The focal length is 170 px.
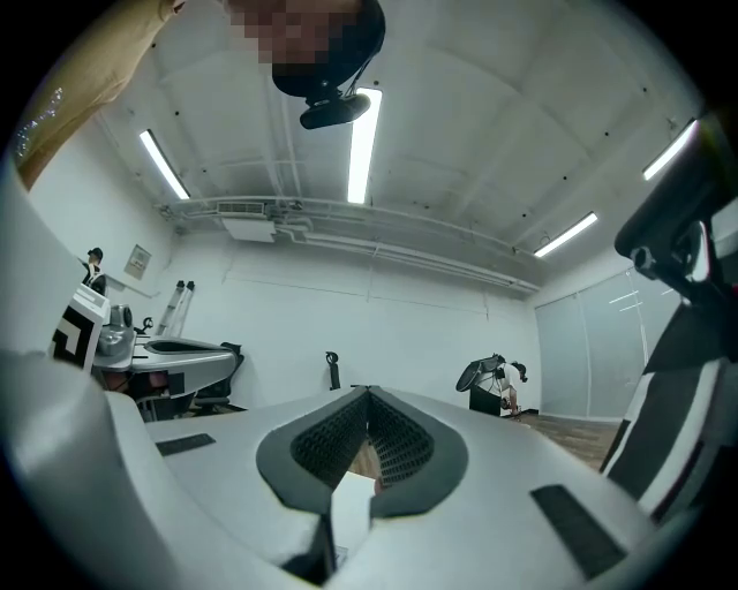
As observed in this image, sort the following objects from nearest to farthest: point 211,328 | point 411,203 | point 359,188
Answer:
1. point 359,188
2. point 211,328
3. point 411,203

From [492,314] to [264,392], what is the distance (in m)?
4.320

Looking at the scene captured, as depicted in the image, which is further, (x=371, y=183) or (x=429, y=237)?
(x=429, y=237)

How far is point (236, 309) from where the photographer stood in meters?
2.302

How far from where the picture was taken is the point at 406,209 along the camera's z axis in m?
2.904

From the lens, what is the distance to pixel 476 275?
2916 mm

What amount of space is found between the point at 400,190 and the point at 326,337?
261.2cm

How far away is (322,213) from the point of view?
8.183ft

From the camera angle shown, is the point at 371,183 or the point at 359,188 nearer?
the point at 359,188

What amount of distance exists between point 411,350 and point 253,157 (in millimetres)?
3698

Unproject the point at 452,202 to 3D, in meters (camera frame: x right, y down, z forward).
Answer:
(1.428, -1.710, 2.645)

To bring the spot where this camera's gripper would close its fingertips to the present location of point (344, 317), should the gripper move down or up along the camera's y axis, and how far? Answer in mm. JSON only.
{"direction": "down", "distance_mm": 223}

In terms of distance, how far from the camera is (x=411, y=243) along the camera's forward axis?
10.212 feet

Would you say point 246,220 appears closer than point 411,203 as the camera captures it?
Yes

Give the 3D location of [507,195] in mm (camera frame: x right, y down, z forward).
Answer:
(2357, -1800, 2258)

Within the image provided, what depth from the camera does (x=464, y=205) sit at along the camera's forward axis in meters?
2.552

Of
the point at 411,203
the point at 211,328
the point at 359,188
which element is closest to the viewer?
the point at 359,188

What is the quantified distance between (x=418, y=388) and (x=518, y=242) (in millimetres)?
3535

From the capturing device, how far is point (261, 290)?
247.5cm

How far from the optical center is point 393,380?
96.78 inches

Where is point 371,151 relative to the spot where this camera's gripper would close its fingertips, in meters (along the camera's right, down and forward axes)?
(0.014, -1.357, 1.145)

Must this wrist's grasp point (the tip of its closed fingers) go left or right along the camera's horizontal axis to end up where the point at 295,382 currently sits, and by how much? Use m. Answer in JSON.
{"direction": "left", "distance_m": 1.048}

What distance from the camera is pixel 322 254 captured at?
9.516 ft

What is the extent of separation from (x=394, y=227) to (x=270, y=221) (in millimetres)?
1945

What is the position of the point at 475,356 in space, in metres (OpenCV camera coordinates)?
(1.912, 1.046, 2.812)

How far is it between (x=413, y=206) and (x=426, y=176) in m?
0.615

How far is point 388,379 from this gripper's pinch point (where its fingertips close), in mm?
2622
